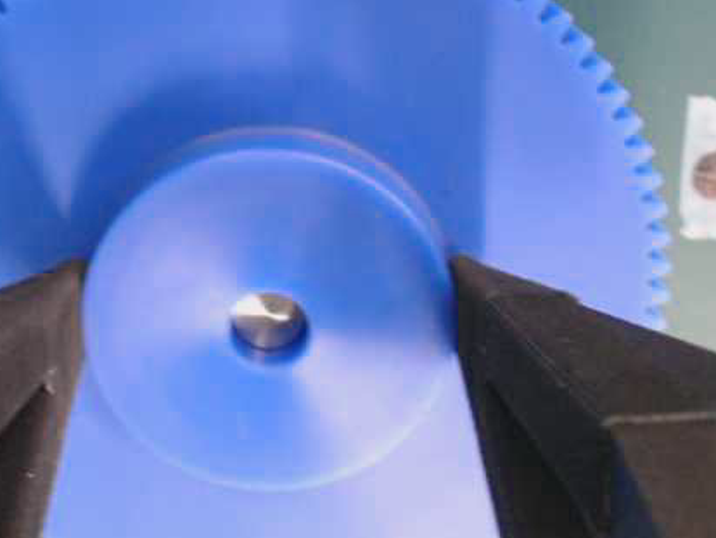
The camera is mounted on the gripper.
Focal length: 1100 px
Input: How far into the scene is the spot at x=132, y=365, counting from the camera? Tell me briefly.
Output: The spot at x=132, y=365 appears at a camera distance of 16.1 centimeters.
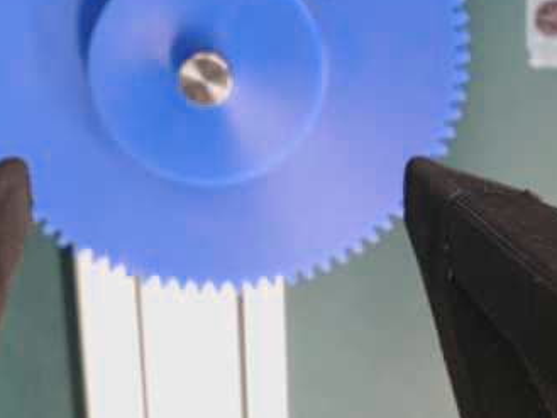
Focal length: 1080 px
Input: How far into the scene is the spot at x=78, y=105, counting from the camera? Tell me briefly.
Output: The spot at x=78, y=105 appears at a camera distance of 26.4 centimeters.
